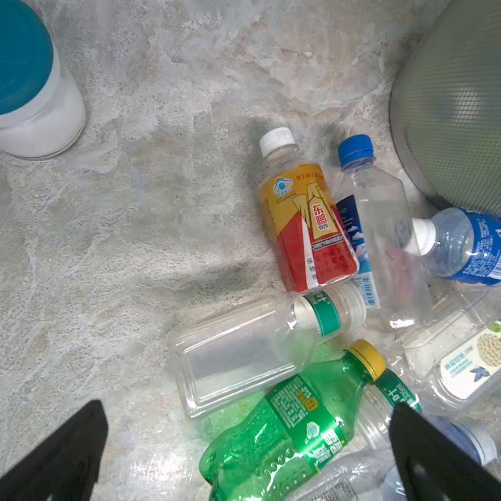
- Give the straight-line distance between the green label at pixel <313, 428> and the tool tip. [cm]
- 14.2 cm from the fingertips.
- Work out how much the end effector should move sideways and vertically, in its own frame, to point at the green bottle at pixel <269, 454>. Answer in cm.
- The sideways and vertical offset from the gripper's axis to the green bottle at pixel <269, 454> is 1.7 cm to the right and 12.8 cm down.
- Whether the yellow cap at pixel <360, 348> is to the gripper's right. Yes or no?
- Yes.
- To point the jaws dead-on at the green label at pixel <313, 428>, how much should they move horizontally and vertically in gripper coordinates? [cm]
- To line the gripper up with the green label at pixel <313, 428> in its own frame, it should move 4.8 cm to the right and 11.3 cm down.
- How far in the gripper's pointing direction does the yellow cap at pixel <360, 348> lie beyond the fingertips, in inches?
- 4.7 in or so.
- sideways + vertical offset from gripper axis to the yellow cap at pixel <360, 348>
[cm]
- To line the gripper up with the yellow cap at pixel <360, 348> in its own frame, it should move 9.6 cm to the right and 9.3 cm down.
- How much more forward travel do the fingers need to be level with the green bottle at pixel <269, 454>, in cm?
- The green bottle at pixel <269, 454> is 6.3 cm ahead.
